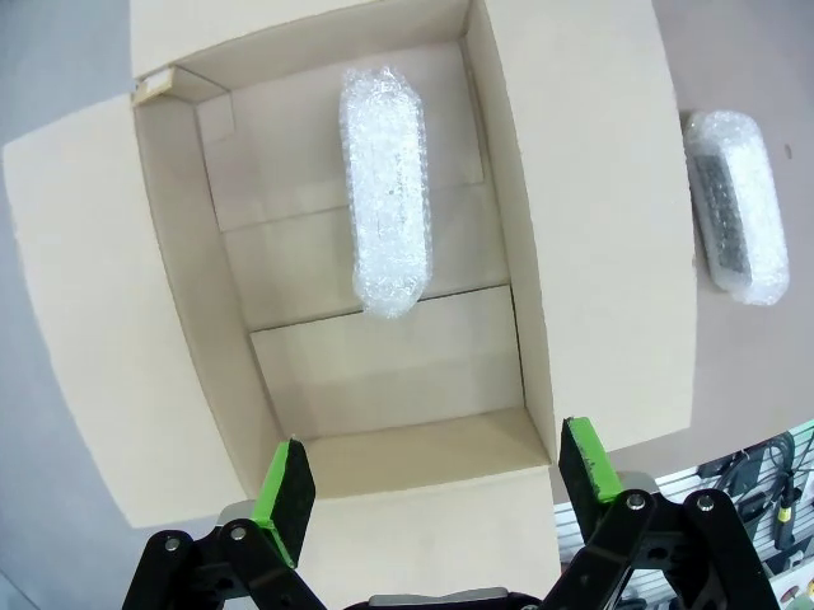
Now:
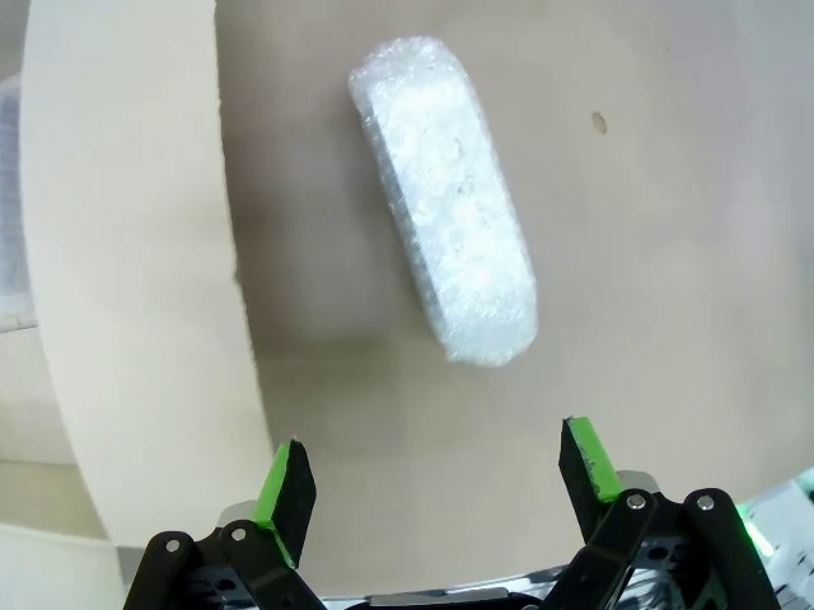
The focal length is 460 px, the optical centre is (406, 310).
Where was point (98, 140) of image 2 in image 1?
[606, 168]
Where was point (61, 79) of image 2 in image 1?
[561, 110]
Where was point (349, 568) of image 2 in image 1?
[633, 464]
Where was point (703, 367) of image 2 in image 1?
out of view
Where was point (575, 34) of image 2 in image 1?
[775, 90]
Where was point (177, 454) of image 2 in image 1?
[638, 378]
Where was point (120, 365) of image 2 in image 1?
[613, 324]
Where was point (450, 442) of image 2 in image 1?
[709, 360]
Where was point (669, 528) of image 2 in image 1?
on the gripper
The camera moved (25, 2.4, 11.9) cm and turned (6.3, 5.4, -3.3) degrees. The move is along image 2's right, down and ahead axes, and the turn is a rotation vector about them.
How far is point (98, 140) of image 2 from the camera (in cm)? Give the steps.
Same point in image 1: (606, 168)
Lens distortion: too large to triangulate
Depth by eye ≈ 16.9 cm
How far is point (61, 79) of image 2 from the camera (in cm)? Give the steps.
Same point in image 1: (561, 110)
Lens distortion: too large to triangulate
Depth by eye ≈ 16.1 cm
